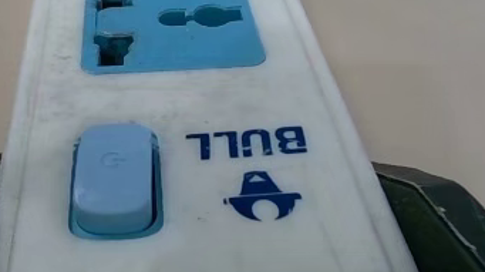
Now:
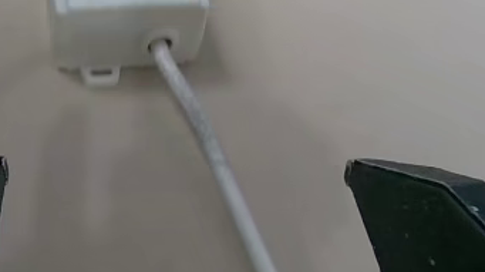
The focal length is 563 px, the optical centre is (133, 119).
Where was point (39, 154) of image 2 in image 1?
out of view
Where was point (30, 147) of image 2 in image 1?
out of view
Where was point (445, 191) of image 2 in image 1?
on the gripper
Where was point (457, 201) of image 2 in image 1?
on the gripper
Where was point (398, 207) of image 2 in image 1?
on the gripper
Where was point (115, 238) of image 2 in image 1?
out of view
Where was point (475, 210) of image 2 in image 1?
on the gripper
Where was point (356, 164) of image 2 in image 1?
on the gripper
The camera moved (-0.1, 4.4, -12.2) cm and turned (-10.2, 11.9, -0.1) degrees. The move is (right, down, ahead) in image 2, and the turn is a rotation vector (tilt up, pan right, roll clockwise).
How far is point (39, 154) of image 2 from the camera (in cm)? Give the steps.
Same point in image 1: out of view, so can't triangulate
Depth ≈ 20.6 cm
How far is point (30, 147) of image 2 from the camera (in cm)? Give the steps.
Same point in image 1: out of view, so can't triangulate
Depth ≈ 20.8 cm
